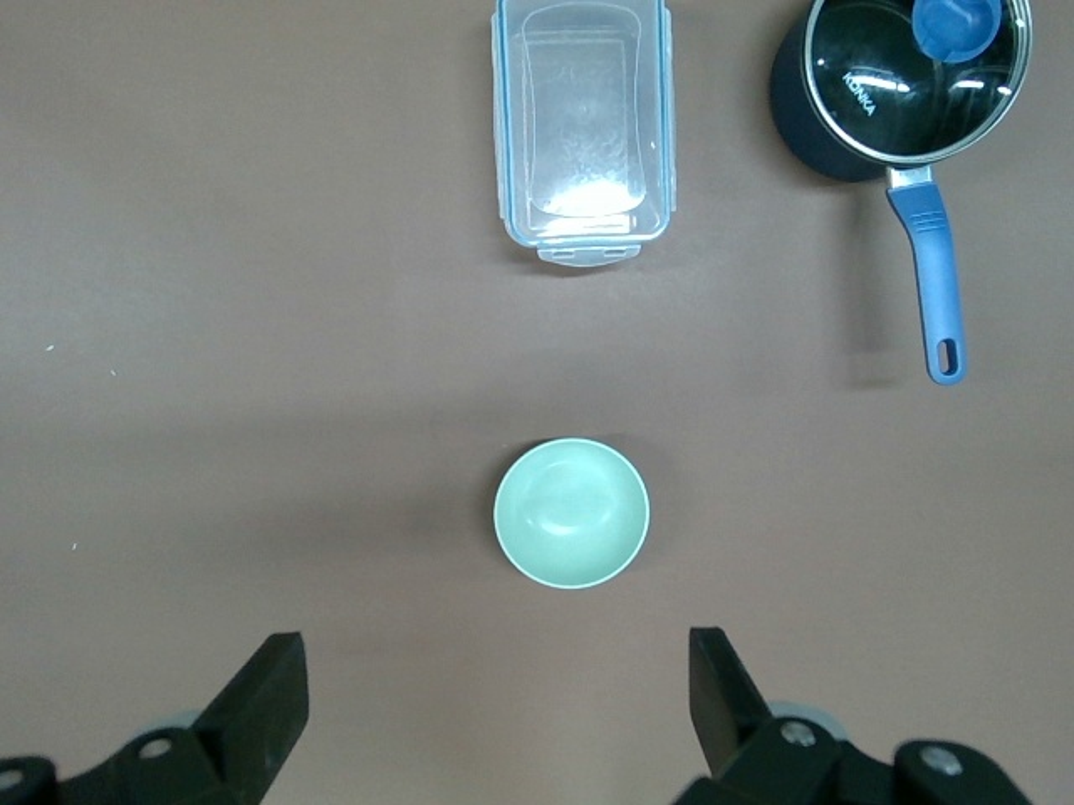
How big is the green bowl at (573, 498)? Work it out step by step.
Actual size ≈ 13.7 cm
Edge pixels: (494, 513), (648, 513)
Size in pixels = 648 - 494 = 154 px
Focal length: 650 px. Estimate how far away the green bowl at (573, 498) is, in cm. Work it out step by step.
Depth = focal length · actual size / size in pixels = 650 · 13.7 / 154 = 57.8 cm
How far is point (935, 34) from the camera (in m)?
0.497
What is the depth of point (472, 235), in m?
0.579
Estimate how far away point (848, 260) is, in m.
0.589
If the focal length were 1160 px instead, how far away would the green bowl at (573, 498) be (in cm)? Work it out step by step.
Depth = focal length · actual size / size in pixels = 1160 · 13.7 / 154 = 103.2 cm
